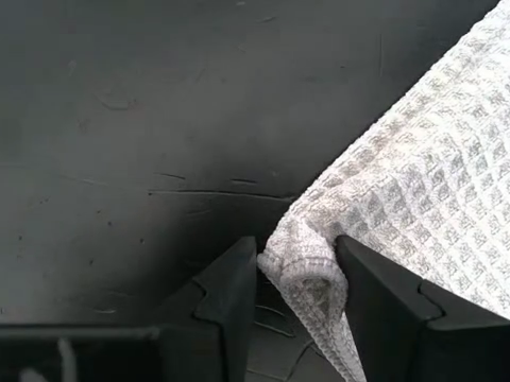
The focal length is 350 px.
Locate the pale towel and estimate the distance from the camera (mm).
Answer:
(476, 159), 107 mm

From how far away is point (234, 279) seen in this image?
0.074 m

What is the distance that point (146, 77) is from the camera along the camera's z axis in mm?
101

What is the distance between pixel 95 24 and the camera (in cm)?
9.9

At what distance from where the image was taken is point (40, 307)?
0.100 meters

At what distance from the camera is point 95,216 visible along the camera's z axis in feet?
0.329

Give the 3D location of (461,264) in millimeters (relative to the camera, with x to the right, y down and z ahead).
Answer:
(67, 24, 109)

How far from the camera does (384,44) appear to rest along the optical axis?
0.107 meters

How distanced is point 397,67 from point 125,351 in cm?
10.8

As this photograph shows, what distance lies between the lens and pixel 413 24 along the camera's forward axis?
0.108 m

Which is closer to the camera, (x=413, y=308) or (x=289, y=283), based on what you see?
(x=413, y=308)

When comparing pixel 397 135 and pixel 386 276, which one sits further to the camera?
pixel 397 135

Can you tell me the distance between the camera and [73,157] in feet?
0.326

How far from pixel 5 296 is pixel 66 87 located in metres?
0.062

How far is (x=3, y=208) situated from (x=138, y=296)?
45mm

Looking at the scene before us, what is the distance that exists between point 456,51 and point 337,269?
3.19 inches

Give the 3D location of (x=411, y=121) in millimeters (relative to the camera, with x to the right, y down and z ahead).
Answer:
(50, -22, 108)
